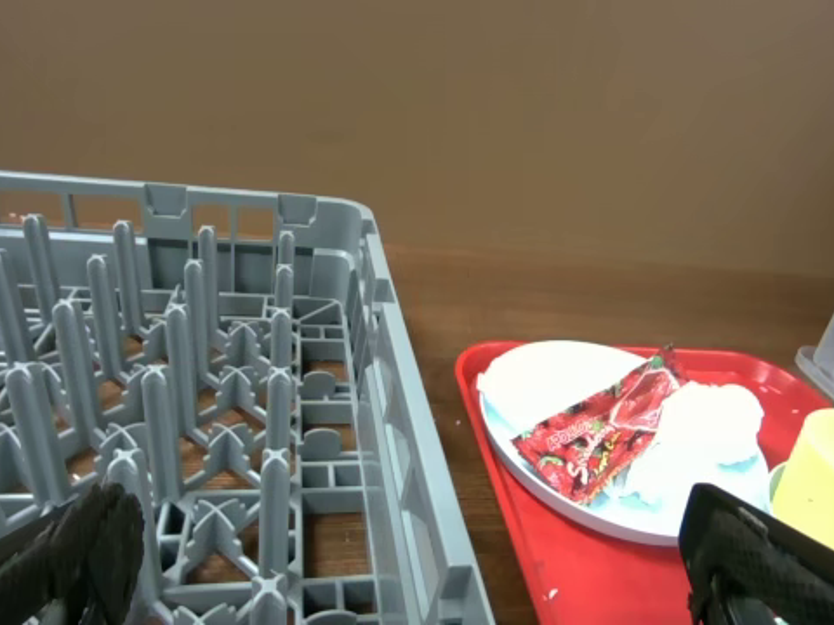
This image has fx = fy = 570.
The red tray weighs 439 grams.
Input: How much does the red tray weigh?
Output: The red tray weighs 439 grams.
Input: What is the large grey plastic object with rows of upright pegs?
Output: A dish rack
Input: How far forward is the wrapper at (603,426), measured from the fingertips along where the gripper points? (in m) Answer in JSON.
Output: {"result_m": 0.210}
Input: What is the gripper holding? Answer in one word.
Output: Nothing
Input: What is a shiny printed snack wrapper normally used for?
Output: It is used to package food and keep it fresh.
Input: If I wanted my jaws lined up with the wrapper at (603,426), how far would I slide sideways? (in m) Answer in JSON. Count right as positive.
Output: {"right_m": 0.118}
